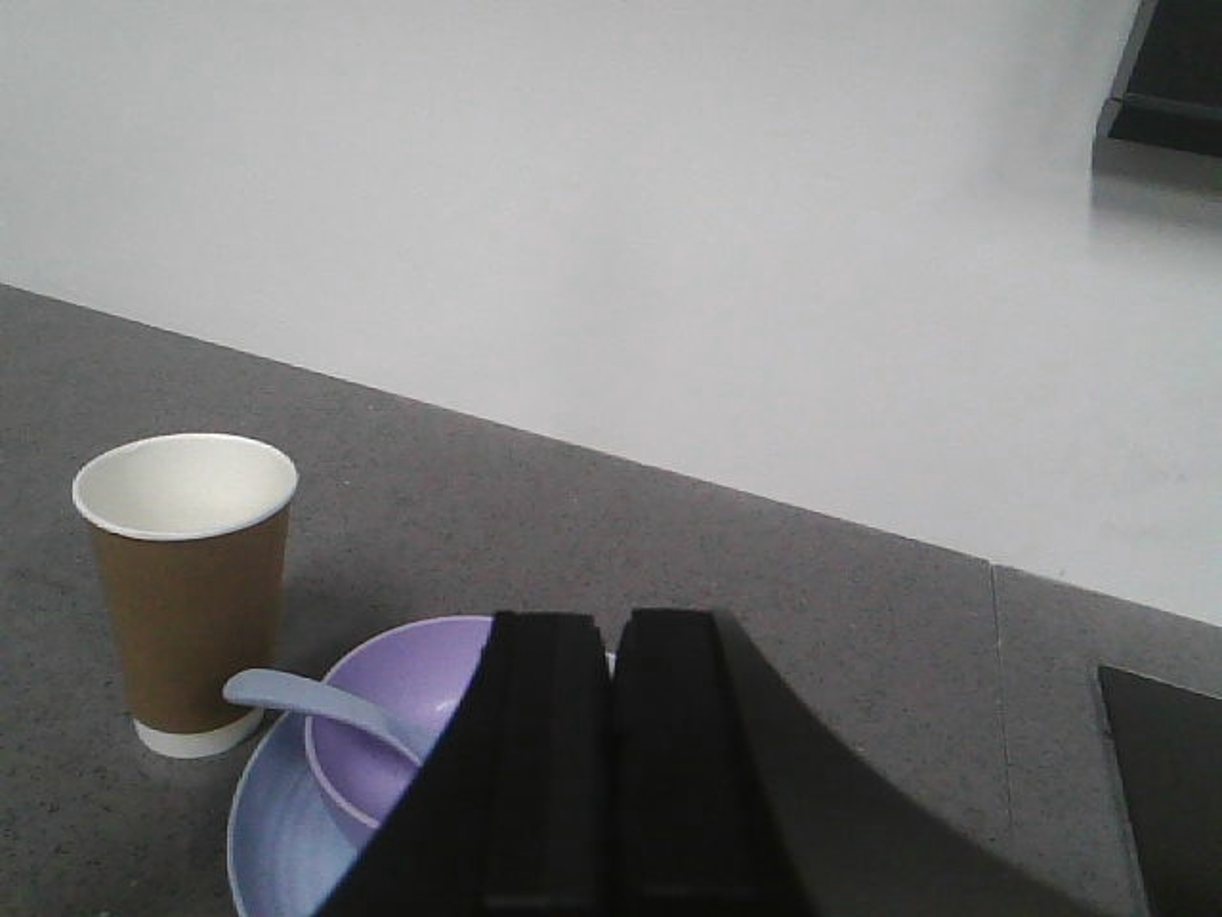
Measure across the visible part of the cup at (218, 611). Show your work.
Real span ~ 14.6 cm
Edges: (171, 436), (251, 733)
Span in the image = sqrt((251 - 171)**2 + (733 - 436)**2) = 308 px
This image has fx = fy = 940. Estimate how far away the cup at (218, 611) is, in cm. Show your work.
Distance from the camera = focal length * real span / span in the image = 940 * 14.6 / 308 = 44.6 cm
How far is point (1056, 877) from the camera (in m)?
0.439
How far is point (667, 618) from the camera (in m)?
0.112
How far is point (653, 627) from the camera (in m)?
0.110
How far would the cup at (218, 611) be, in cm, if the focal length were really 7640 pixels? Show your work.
Distance from the camera = focal length * real span / span in the image = 7640 * 14.6 / 308 = 362.2 cm
